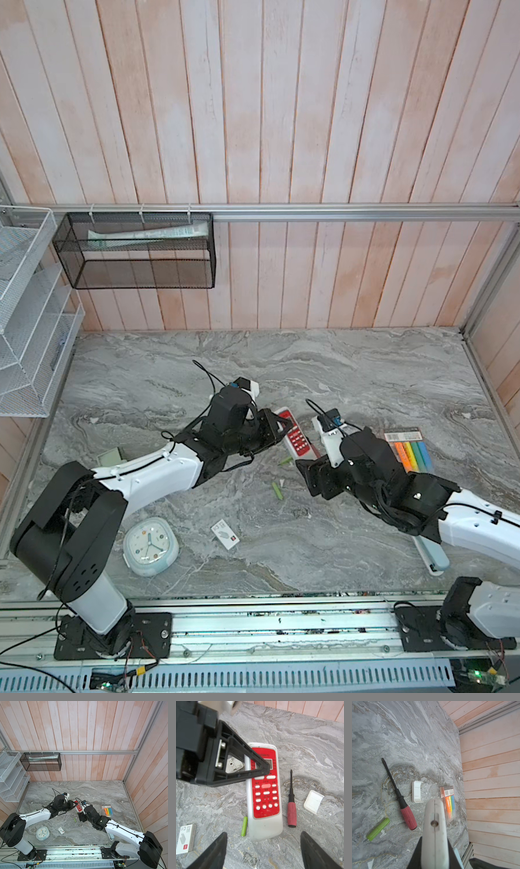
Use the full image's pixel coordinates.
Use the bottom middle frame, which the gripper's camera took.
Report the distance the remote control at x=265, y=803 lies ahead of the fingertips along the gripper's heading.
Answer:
1.9 inches or so.
